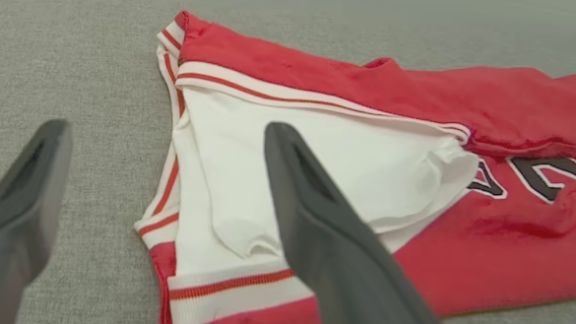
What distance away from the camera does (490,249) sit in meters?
0.259

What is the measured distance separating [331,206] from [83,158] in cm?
18.4

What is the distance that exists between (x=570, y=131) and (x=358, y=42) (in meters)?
0.151

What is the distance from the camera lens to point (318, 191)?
0.095m

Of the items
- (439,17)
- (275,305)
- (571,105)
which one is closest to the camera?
(275,305)

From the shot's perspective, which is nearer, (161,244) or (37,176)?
(37,176)

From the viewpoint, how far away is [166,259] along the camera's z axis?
0.667ft

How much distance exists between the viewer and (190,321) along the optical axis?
185 mm

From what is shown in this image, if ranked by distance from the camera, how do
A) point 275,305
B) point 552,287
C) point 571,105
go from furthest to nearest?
point 571,105 > point 552,287 > point 275,305

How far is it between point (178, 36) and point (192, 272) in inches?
6.89

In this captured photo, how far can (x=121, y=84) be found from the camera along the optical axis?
28.8 cm

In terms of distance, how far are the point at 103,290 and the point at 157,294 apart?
22 millimetres

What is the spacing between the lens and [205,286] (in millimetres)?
191

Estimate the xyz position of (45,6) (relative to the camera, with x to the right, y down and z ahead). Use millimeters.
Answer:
(-193, -127, 350)

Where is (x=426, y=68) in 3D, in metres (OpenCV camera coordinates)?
(0.102, -0.072, 0.399)

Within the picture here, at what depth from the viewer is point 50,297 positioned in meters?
0.185

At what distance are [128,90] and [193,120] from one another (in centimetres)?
6.1

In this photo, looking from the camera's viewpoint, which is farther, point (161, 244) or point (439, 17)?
point (439, 17)

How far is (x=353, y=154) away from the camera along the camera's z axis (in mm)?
281

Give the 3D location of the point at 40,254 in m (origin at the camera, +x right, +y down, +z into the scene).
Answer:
(-0.043, 0.017, 0.079)

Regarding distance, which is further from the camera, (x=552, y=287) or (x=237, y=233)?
(x=552, y=287)

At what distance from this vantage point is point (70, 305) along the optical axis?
0.186 metres

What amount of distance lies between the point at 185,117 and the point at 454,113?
0.169 metres
